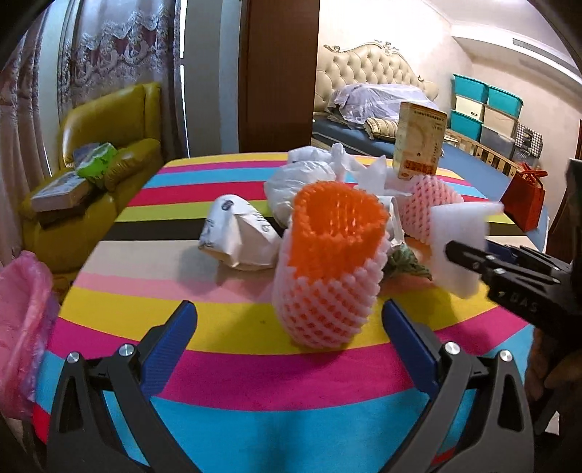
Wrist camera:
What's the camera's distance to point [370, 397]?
11.4 cm.
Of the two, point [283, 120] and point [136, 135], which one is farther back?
Point [136, 135].
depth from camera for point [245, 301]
17.5 cm.
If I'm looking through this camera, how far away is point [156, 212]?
27.5 cm.
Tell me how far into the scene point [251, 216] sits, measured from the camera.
18.8 cm.
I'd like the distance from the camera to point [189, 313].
10.1 cm.
